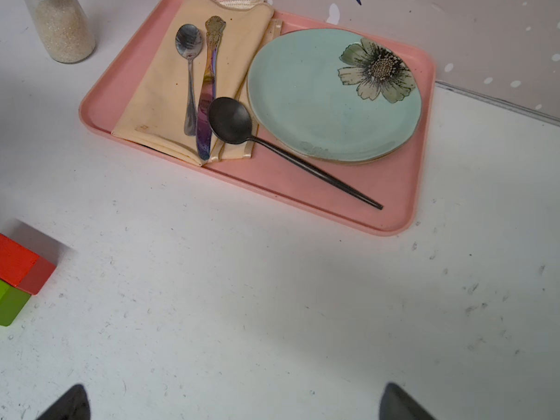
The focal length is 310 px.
From where the picture was taken, the spot at pixel [132, 19] is about 0.432 meters away.
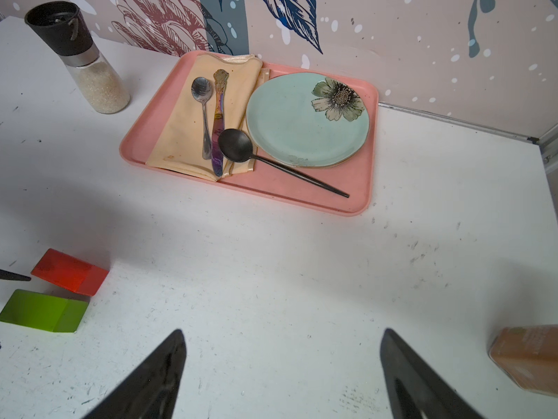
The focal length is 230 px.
From where the picture was taken, the pink tray at [356, 189] is about 0.341 meters away.
